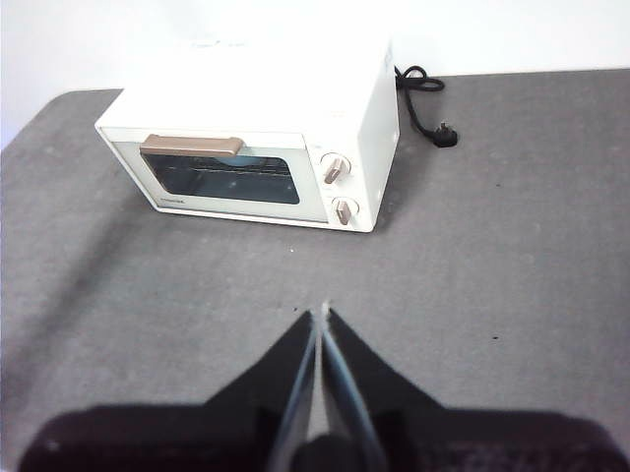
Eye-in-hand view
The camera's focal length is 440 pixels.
Identify the one closer to the camera: the spot at column 486, row 199 or the oven near column 257, row 109.

The oven near column 257, row 109, by the look of it.

Tell me the distance between the camera and the tabletop near column 512, row 266.

Approximately 22.4 in.

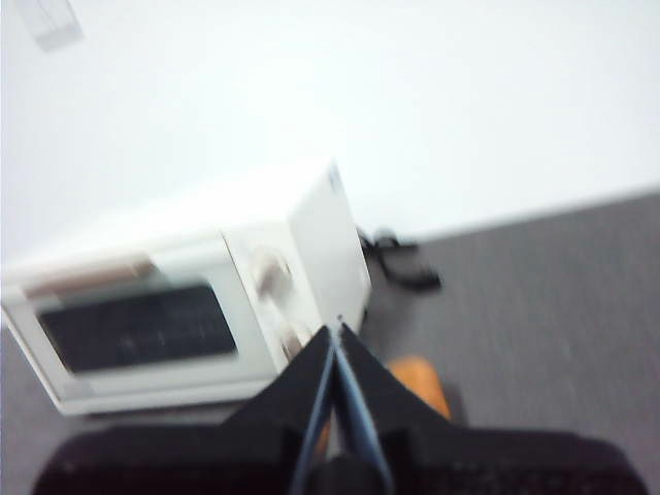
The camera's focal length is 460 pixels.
Identify the one closer to the camera: the spot at column 32, row 193 or the oven near column 197, row 310.

The oven near column 197, row 310, by the look of it.

Tell me the distance between the camera and the spot at column 185, row 153.

Approximately 31.6 in.

